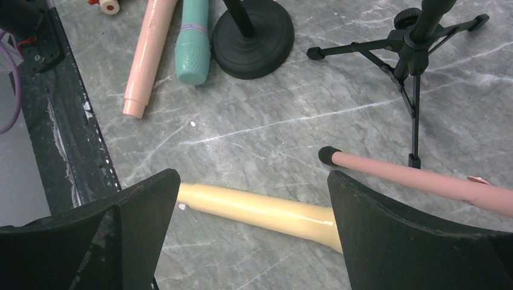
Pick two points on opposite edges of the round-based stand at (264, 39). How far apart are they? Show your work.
Real size ≈ 10.8 cm
Edge pixels: (212, 39), (293, 39)
Size in the image = 293 - 212 = 81 px
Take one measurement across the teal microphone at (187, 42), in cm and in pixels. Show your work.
Real size ≈ 3.9 cm
Edge pixels: (176, 42), (209, 42)
Size in the image = 209 - 176 = 33 px
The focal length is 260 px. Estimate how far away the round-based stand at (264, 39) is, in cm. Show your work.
Distance from the camera = focal length * real size / size in the image = 260 * 10.8 / 81 = 34.7 cm
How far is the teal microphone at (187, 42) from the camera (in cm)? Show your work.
Distance from the camera = focal length * real size / size in the image = 260 * 3.9 / 33 = 30.7 cm
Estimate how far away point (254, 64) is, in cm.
32.3
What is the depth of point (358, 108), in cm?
29.3
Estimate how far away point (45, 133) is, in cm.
41.2
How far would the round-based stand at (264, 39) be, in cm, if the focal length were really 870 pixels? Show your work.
Distance from the camera = focal length * real size / size in the image = 870 * 10.8 / 81 = 116.0 cm
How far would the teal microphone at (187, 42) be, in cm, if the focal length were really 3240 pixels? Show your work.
Distance from the camera = focal length * real size / size in the image = 3240 * 3.9 / 33 = 382.9 cm
